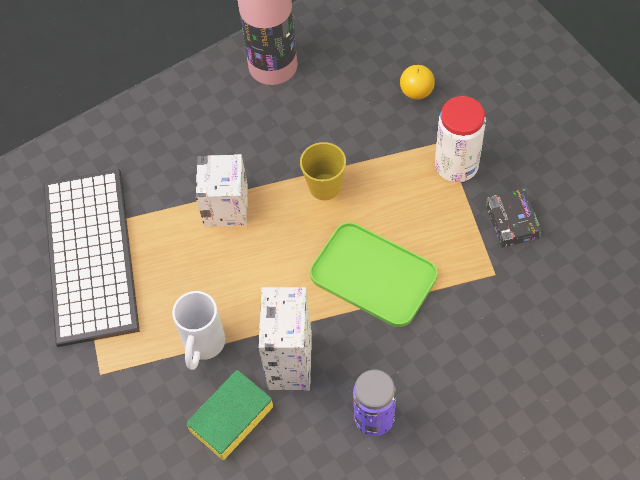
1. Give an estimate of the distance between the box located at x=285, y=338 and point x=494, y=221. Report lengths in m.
Best guess: 0.44 m.
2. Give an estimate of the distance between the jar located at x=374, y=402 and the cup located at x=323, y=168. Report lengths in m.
Best guess: 0.47 m.
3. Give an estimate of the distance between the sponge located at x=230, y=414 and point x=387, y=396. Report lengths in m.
Best guess: 0.25 m.
